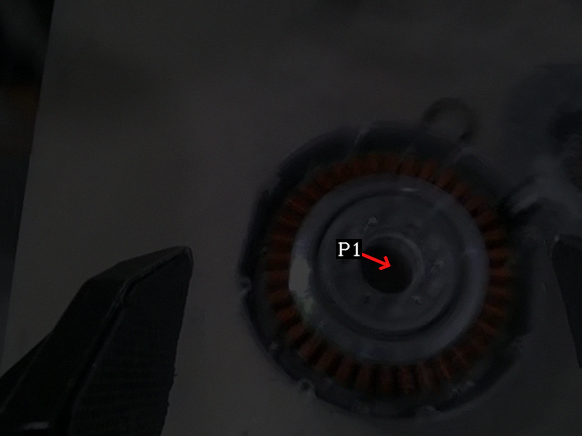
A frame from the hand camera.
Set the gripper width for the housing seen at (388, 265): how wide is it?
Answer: Somewhere near 0.092 m.
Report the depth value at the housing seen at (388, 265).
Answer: The camera is 0.172 m from the housing seen at (388, 265).
